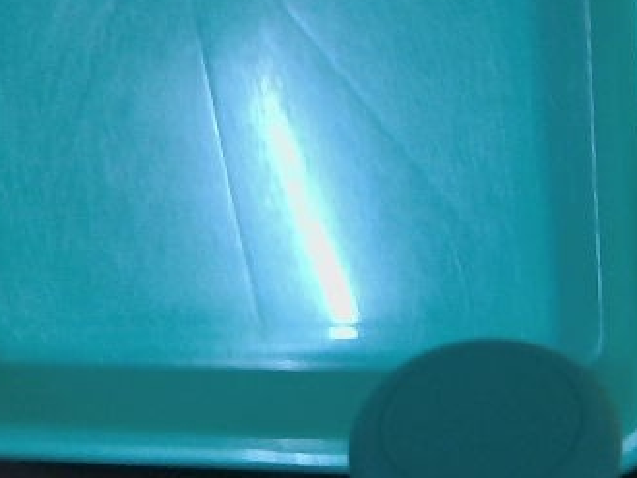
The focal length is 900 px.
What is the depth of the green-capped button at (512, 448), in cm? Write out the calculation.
Actual span: about 3.9 cm
Opposite edges: (351, 448), (618, 448)
Apparent span = 618 - 351 = 267 px
Distance from the camera = focal length * actual span / apparent span = 900 * 3.9 / 267 = 13.1 cm
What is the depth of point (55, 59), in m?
0.257
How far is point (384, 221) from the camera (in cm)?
26.0
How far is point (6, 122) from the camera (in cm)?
26.8
